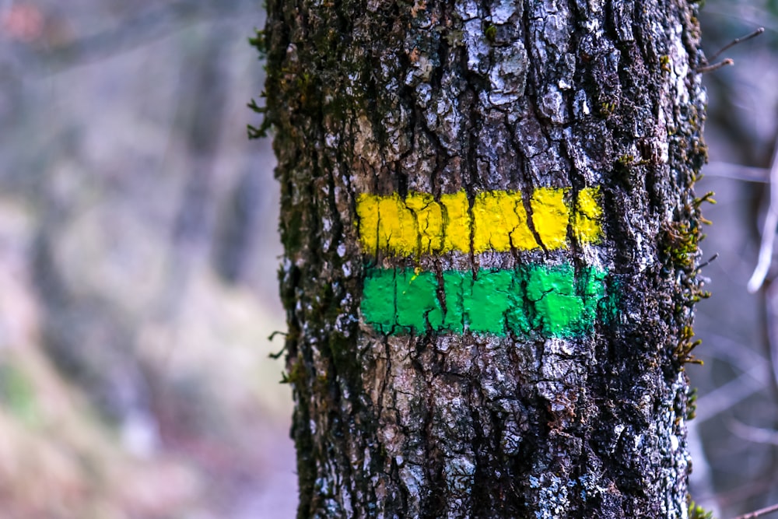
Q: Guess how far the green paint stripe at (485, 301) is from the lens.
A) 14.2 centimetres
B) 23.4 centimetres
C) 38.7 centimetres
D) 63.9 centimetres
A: C)
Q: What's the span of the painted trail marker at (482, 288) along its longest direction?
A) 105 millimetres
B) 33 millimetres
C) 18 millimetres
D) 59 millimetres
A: A)
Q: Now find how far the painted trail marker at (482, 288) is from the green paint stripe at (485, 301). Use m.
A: 0.006 metres
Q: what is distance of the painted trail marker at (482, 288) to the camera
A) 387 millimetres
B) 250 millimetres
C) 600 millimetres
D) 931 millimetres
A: A)
